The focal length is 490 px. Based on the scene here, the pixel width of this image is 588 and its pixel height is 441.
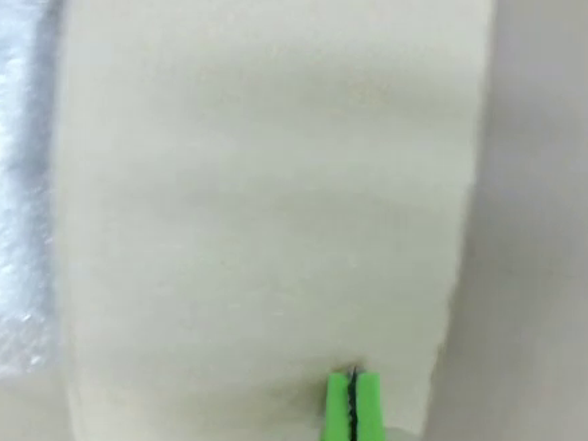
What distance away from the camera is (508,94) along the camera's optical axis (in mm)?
197

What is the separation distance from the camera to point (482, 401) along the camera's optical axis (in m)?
0.221

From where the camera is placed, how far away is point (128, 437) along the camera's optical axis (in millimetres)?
138

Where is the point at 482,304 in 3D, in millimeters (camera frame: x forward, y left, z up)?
(214, -90, -39)

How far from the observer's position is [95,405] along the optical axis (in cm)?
13.6

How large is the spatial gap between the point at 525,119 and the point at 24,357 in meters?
0.308

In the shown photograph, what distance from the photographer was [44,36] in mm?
219

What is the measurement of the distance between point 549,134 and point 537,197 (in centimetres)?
3.0

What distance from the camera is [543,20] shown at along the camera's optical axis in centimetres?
18.8

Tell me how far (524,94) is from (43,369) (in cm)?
30.4

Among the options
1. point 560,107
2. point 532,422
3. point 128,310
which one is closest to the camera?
point 128,310

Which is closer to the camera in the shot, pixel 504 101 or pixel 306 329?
pixel 306 329

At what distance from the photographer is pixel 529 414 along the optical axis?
21.8cm

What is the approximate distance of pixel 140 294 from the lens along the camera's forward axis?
13.3cm

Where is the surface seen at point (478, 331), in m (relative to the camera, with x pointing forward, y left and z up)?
(0.216, -0.089, -0.053)

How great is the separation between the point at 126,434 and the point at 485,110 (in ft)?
0.636

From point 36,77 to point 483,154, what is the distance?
0.227m

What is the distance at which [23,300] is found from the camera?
0.249 metres

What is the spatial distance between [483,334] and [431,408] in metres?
0.048

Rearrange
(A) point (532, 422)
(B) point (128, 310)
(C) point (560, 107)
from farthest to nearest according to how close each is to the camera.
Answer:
(A) point (532, 422), (C) point (560, 107), (B) point (128, 310)

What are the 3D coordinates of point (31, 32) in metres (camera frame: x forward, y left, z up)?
(0.219, 0.142, 0.104)

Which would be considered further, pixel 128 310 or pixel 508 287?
pixel 508 287

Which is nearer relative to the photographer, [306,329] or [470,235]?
[306,329]
